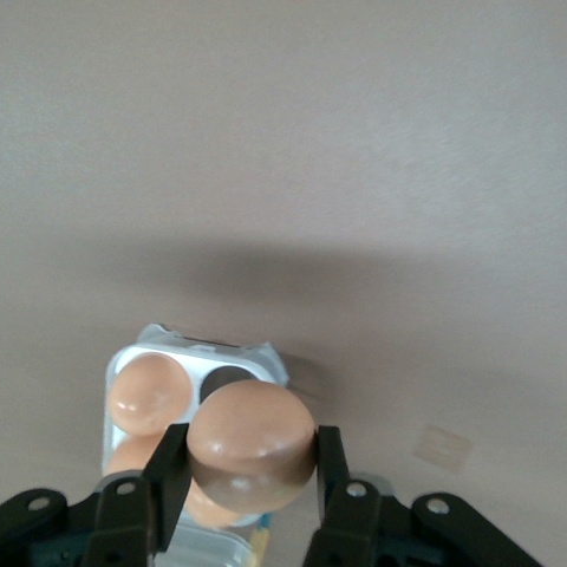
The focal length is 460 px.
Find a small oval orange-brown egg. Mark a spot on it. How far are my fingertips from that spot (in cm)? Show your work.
Where the fingertips would meet: pixel (256, 451), depth ~ 16.4 cm
Small oval orange-brown egg: pixel (150, 390), depth ~ 23.9 cm
Forward = object depth - fingertip depth = 23.9 - 16.4 = 7.5 cm
Right of the fingertips ~ -6.0 cm
Down from the fingertips ~ -0.5 cm
Straight-line distance = sqrt(forward**2 + right**2 + down**2) = sqrt(7.5**2 + (-6.0)**2 + (-0.5)**2) = 9.6 cm
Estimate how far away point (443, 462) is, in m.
0.273
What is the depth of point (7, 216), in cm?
29.8
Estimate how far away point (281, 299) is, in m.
0.275
